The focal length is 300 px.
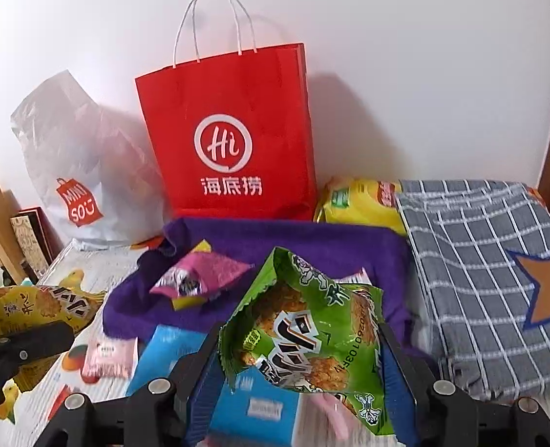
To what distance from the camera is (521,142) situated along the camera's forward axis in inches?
15.80

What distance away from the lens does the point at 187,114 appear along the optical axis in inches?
14.74

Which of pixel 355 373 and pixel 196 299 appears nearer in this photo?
pixel 355 373

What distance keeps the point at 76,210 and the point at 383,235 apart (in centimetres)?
50.2

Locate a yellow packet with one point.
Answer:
(37, 310)

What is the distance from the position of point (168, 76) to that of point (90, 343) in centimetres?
36.3

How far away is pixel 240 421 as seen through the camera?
0.621ft

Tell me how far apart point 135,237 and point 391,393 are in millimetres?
497

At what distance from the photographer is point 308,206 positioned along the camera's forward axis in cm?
42.6

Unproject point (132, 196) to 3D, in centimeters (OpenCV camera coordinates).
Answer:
(-23.1, -4.8, 44.9)

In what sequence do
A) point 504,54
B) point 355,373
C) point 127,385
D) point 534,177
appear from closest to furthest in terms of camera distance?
point 355,373, point 127,385, point 504,54, point 534,177

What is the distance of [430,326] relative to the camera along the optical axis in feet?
0.912

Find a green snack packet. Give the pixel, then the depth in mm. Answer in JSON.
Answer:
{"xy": [310, 339], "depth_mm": 83}

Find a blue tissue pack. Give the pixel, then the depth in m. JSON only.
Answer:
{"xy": [256, 387], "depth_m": 0.210}

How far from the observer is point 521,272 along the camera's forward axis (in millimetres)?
296

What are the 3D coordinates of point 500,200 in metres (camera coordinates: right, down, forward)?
(0.338, -0.043, 0.360)

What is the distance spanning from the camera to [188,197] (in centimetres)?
45.8

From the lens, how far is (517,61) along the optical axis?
1.073 ft

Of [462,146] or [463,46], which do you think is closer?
[463,46]

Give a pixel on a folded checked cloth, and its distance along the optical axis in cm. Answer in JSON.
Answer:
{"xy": [500, 271], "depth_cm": 30.6}

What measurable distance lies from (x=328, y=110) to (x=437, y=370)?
40.4 centimetres
